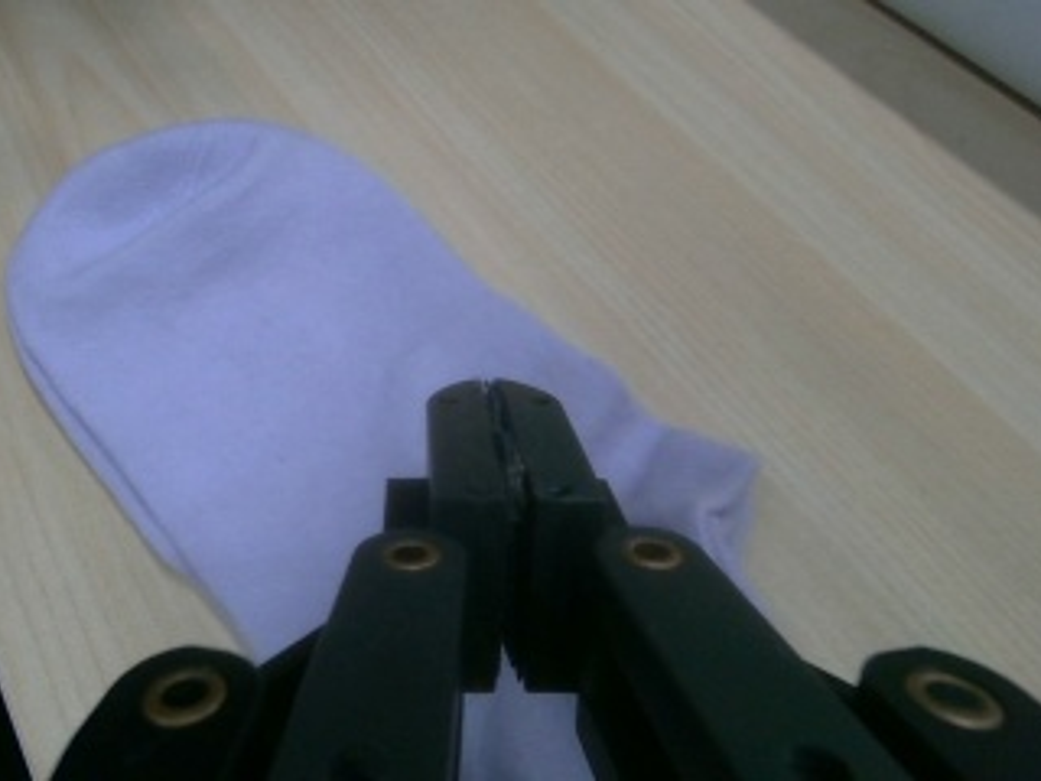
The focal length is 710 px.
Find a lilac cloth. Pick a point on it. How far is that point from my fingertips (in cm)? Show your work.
Where the fingertips would meet: at (477, 431), depth ≈ 11.2 cm
Lilac cloth: at (252, 314), depth ≈ 15.5 cm
Forward = object depth - fingertip depth = 15.5 - 11.2 = 4.3 cm
Right of the fingertips ≈ -4.6 cm
Down from the fingertips ≈ -2.3 cm
Total distance = sqrt(forward^2 + right^2 + down^2) = sqrt(4.3^2 + (-4.6)^2 + (-2.3)^2) = 6.7 cm
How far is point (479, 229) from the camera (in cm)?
16.7
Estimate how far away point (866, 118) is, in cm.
18.5
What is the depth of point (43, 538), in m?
0.133
